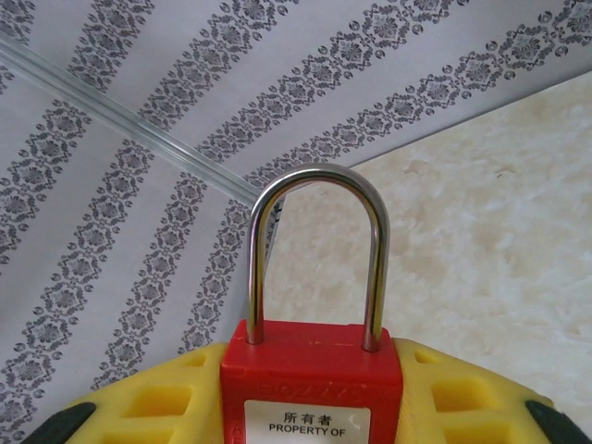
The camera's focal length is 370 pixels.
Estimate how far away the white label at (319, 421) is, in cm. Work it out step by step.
Physical span: about 2.6 cm
Endpoints: (245, 421), (369, 421)
Apparent span = 369 - 245 = 124 px
Distance = focal length * physical span / apparent span = 370 * 2.6 / 124 = 7.8 cm
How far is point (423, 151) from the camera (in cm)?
61.3
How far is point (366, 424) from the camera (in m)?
0.075
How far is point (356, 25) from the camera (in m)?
0.481
